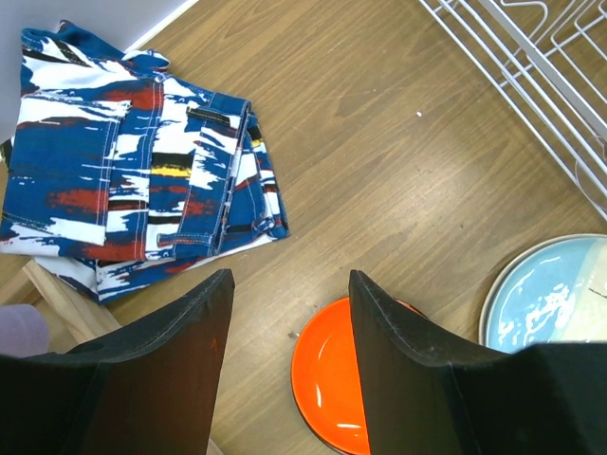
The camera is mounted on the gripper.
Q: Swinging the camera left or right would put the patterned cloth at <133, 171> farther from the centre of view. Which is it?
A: right
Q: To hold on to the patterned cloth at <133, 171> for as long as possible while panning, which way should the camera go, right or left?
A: left
